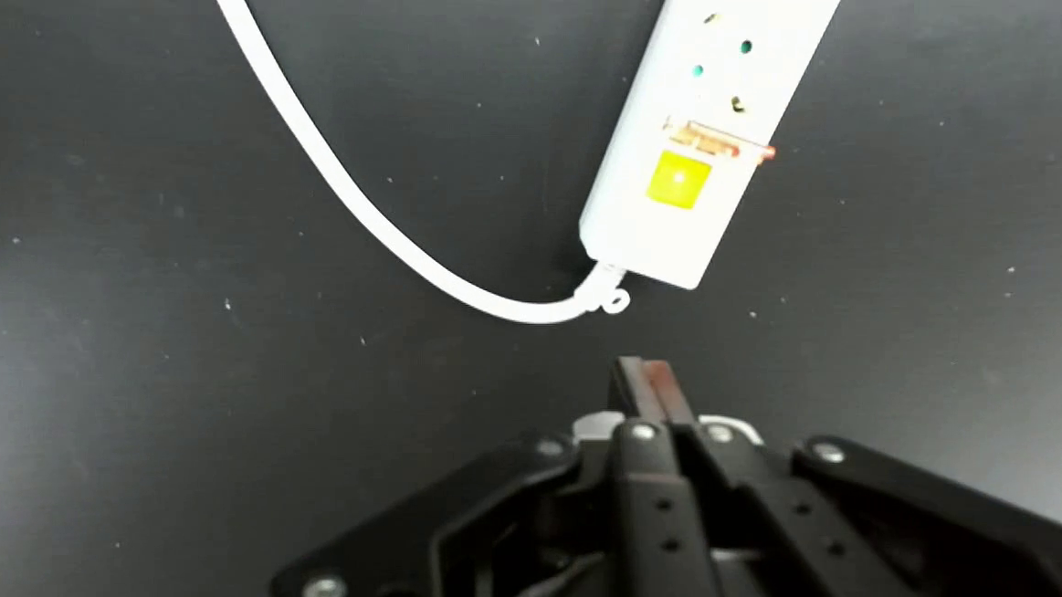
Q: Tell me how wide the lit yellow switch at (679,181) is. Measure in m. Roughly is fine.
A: ~0.02 m
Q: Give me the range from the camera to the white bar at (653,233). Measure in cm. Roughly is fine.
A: ~27 cm
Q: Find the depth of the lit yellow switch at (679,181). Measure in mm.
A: ~261 mm
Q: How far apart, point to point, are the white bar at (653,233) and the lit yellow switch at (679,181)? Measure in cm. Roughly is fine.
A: ~2 cm
